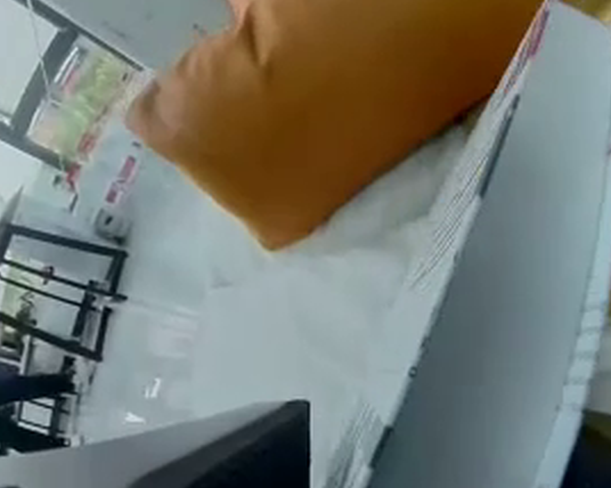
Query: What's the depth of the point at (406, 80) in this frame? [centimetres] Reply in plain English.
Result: Looks like 23.5 cm.
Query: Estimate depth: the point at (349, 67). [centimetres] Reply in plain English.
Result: Roughly 23.1 cm from the viewpoint.
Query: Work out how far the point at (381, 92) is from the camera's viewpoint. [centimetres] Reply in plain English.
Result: Maybe 24.2 cm.
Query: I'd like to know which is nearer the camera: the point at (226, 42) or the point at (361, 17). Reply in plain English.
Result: The point at (361, 17) is nearer.
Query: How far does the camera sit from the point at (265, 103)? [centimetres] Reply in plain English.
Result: 25.1 cm or so.
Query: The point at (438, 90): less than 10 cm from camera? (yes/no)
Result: no
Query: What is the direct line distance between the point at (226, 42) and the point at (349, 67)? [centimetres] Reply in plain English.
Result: About 9.3 cm, straight-line.
